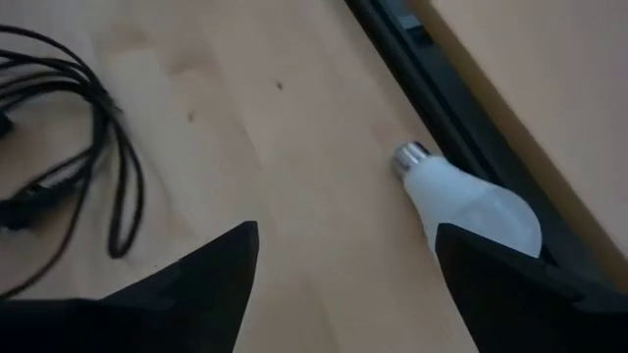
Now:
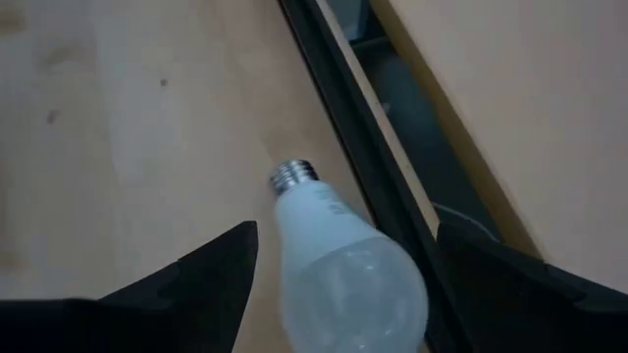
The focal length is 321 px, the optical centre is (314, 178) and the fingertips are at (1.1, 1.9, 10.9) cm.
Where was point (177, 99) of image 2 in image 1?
[291, 99]
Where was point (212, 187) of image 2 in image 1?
[340, 169]
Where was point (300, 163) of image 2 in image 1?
[415, 144]
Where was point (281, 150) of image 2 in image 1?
[386, 137]
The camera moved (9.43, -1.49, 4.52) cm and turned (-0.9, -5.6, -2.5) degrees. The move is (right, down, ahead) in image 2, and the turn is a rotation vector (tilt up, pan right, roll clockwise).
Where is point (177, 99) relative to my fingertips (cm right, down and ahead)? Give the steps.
Same point in image 1: (291, 99)
Lens distortion: small
Without the rotation = (291, 99) rotated by (0.9, 5.6, 2.5) degrees = (326, 94)
Disparity in x = 326 - 177 = 149 px
Pixels from centre = 326 - 314 = 12 px
Depth = (focal length × move right - pixels from centre × move ahead) / disparity = (321 × 9.43 - 12 × 4.52) / 149 = (3027.03 - 54.24) / 149 = 2972.79 / 149 = 20.0 cm
Right of the camera ≈ -8.7 cm
Down from the camera ≈ -4.9 cm
Offset = (right, down, depth) - fingertips = (-8.7, -4.9, 20.0) - (1.1, 1.9, 10.9) = (-9.8, -6.8, 9.1) cm
Is that point where the fingertips would close? no
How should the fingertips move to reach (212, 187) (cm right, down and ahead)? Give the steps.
Same point in image 1: (340, 169)
Lens distortion: small
Without the rotation = (340, 169) rotated by (0.9, 5.6, 2.5) degrees = (372, 166)
Disparity in x = 372 - 212 = 160 px
Pixels from centre = 372 - 314 = 58 px
Depth = (focal length × move right - pixels from centre × move ahead) / disparity = (321 × 9.43 - 58 × 4.52) / 160 = (3027.03 - 262.16) / 160 = 2764.87 / 160 = 17.3 cm
Right of the camera = (x - centre x) × depth / focal length = (212 - 314) × 17.3 / 321 = -5.5 cm
Down from the camera = (y - centre y) × depth / focal length = (187 - 178) × 17.3 / 321 = 0.5 cm
Offset = (right, down, depth) - fingertips = (-5.5, 0.5, 17.3) - (1.1, 1.9, 10.9) = (-6.6, -1.4, 6.4) cm
Is that point where the fingertips would close? no
